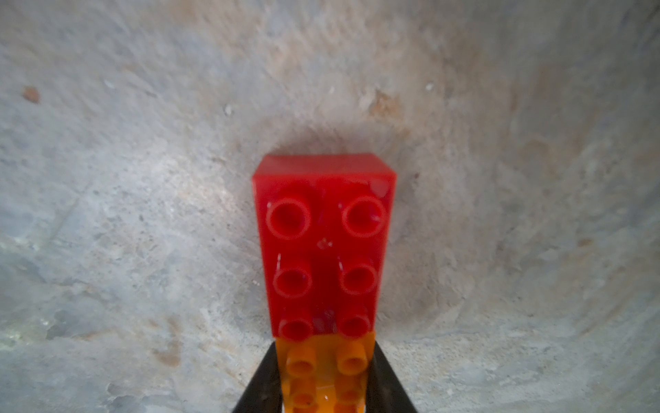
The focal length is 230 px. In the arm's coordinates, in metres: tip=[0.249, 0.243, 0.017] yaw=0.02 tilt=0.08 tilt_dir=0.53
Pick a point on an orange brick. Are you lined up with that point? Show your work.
Orange brick: at (326, 368)
Where the gripper would land: (321, 350)
Offset right in the picture ≈ 0.000 m
Offset up in the picture ≈ 0.013 m, after correcting for the viewing angle (in raw pixels, the point is below the landing spot)
Picture right, in the arm's axes = (cos(yaw), sin(yaw)) = (cos(0.02), sin(0.02)) = (1.000, 0.020)
Picture up, in the arm's axes = (-sin(yaw), cos(yaw)) = (-0.020, 1.000)
Move = offset right × picture right + offset up × picture up = 0.000 × (1.000, 0.020) + 0.013 × (-0.020, 1.000) = (0.000, 0.013) m
Goal = tip + move = (0.249, 0.243) + (0.000, 0.013) = (0.249, 0.256) m
Distance to move = √(0.000² + 0.013²) = 0.013 m
Lined up (within 0.02 m)? 0.013 < 0.02, so yes
